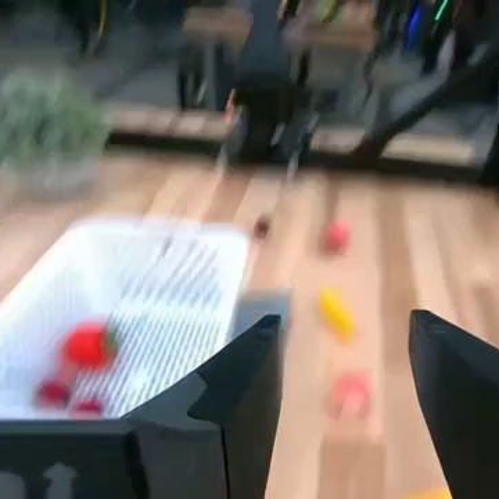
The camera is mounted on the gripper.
Input: Is the tiny red-and-green toy fruit near column 90, row 344 left or right of the gripper, and by how much?
A. 173 mm right
B. 173 mm left
Output: B
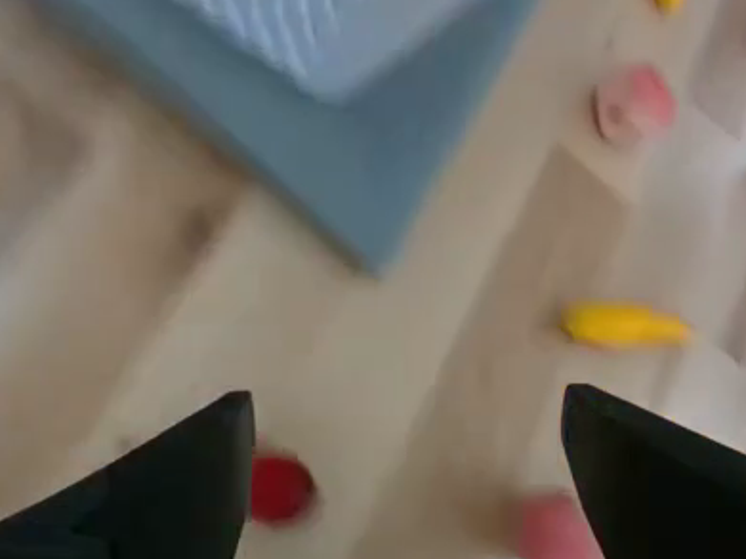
Input: Is the red fruit near column 281, row 485 left or right of the gripper, and by how much?
A. 30 mm left
B. 30 mm right
Output: A
